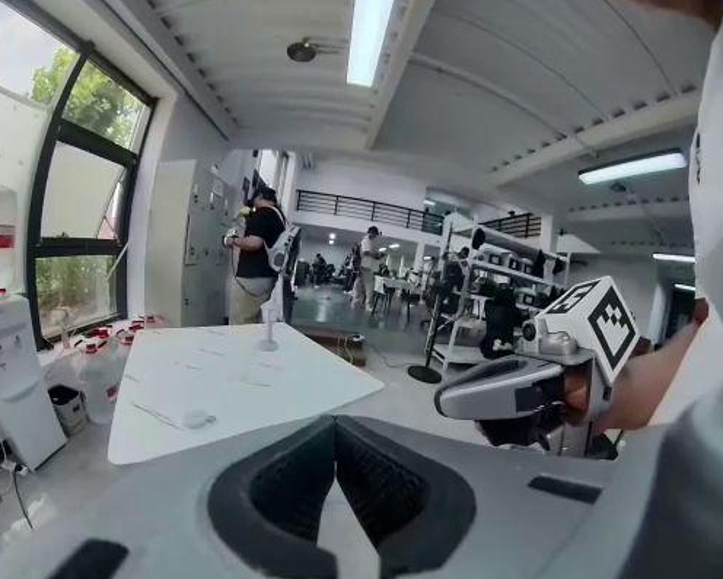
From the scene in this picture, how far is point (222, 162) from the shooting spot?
2519 mm

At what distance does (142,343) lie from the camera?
1.750ft

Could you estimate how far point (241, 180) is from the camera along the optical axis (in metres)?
3.273

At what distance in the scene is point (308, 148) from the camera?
2703 millimetres

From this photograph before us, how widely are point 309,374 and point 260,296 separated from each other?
126.2 cm

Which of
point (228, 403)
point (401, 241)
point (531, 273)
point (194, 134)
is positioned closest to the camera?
point (228, 403)

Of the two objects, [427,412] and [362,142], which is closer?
[427,412]

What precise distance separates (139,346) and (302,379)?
1.951ft

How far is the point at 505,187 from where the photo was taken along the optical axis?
313.8cm

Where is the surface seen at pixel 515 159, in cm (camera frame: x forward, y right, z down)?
(254.2, 212.8, -178.1)

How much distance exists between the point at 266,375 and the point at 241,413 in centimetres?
18.8

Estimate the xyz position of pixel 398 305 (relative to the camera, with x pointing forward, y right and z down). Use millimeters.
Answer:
(4752, 807, 341)

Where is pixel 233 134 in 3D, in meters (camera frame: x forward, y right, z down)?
(2.498, -1.736, -2.272)

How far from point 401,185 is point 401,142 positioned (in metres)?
2.554

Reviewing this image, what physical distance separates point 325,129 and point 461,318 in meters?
3.154

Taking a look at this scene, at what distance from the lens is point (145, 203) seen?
1.351 meters

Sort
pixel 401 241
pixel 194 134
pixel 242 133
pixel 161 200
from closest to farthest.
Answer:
pixel 161 200
pixel 194 134
pixel 242 133
pixel 401 241

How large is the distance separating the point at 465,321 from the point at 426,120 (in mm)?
2525

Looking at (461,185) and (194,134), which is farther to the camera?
(461,185)

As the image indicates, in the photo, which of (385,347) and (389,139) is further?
(385,347)

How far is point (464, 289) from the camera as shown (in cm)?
269.9

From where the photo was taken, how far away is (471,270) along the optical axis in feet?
8.861

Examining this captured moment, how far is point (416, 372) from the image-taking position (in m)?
2.553
